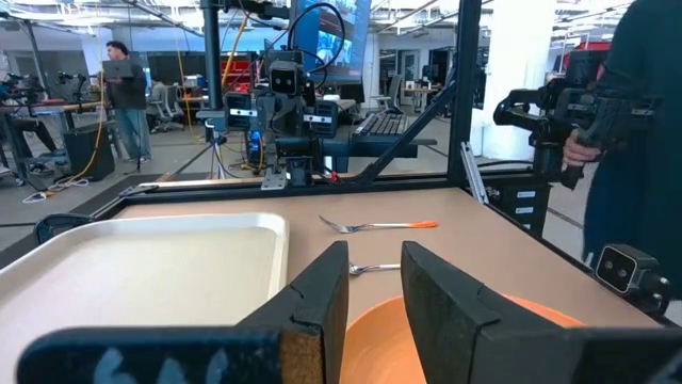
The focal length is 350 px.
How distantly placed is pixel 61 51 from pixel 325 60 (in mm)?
5267

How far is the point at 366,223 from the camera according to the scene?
0.611 m

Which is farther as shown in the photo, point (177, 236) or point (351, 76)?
point (351, 76)

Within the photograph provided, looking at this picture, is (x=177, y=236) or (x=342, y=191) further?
(x=342, y=191)

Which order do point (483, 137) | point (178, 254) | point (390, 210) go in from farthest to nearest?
point (483, 137), point (390, 210), point (178, 254)

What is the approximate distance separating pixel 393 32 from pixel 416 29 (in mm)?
301

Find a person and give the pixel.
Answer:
(643, 197)

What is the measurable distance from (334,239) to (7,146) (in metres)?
4.757

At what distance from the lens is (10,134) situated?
3508 mm

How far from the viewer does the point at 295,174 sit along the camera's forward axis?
76.4cm

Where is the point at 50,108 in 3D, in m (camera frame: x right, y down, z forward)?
(-3.272, -0.969, 3.806)

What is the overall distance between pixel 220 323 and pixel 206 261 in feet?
0.498

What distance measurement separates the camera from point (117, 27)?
15.432ft

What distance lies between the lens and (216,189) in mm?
790

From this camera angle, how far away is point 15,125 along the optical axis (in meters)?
3.580

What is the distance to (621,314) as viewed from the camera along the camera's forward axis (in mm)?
365

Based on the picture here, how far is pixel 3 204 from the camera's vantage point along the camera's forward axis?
3.069 metres

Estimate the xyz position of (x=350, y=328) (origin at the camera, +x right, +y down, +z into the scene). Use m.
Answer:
(0.005, 0.116, 0.300)
